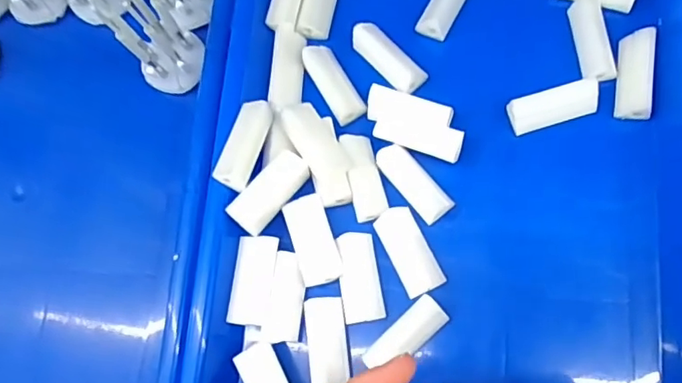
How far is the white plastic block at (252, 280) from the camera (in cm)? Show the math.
Endpoints: (260, 236), (245, 325)
Actual size: about 4.6 cm
Apparent size = sqrt((260 - 245)^2 + (325 - 236)^2) = 90 px
Focal length: about 530 px
Depth = focal length * actual size / apparent size = 530 * 4.6 / 90 = 27.1 cm
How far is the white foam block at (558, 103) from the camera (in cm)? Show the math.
Endpoints: (509, 119), (599, 92)
Actual size: about 5.0 cm
Apparent size = sqrt((599 - 509)^2 + (119 - 92)^2) = 94 px
Depth = focal length * actual size / apparent size = 530 * 5.0 / 94 = 28.2 cm
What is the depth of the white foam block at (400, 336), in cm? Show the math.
Endpoints: (368, 368), (437, 302)
Actual size: about 4.8 cm
Apparent size = sqrt((437 - 368)^2 + (368 - 302)^2) = 95 px
Depth = focal length * actual size / apparent size = 530 * 4.8 / 95 = 26.8 cm
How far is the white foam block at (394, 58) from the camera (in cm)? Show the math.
Endpoints: (353, 26), (418, 88)
Actual size: about 4.9 cm
Apparent size = sqrt((418 - 353)^2 + (88 - 26)^2) = 90 px
Depth = focal length * actual size / apparent size = 530 * 4.9 / 90 = 28.9 cm
